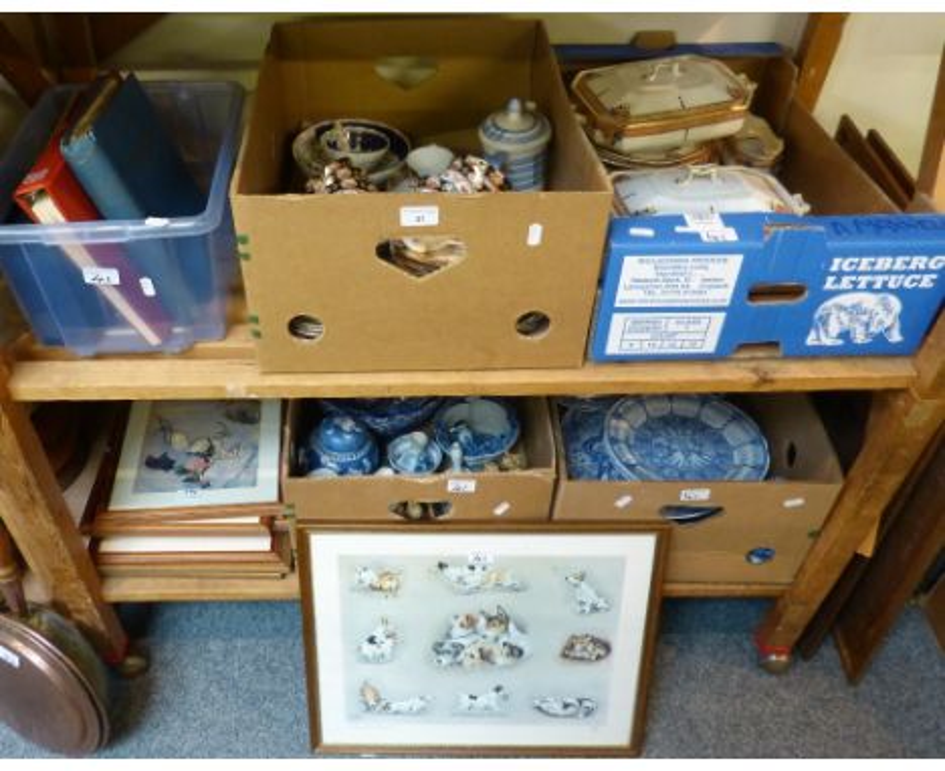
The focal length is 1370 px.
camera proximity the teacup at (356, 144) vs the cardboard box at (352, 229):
the cardboard box
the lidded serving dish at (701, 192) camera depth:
1.7 metres
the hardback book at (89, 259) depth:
1.6 metres
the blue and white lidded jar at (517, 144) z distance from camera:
1.7 metres
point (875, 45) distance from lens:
2.0 metres
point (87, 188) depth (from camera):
1.6 metres
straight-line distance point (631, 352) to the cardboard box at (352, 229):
0.4 metres
